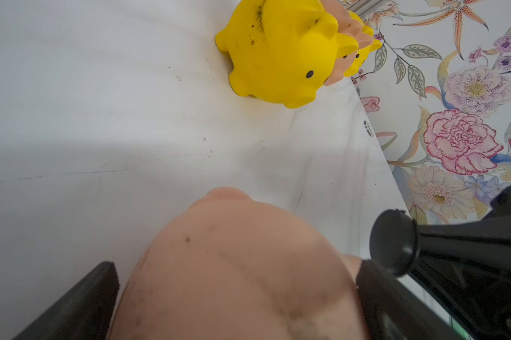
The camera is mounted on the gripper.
* **width (the yellow piggy bank seen at (x=284, y=45)) (m):** 0.104
* **estimated depth of the yellow piggy bank seen at (x=284, y=45) (m):** 0.208
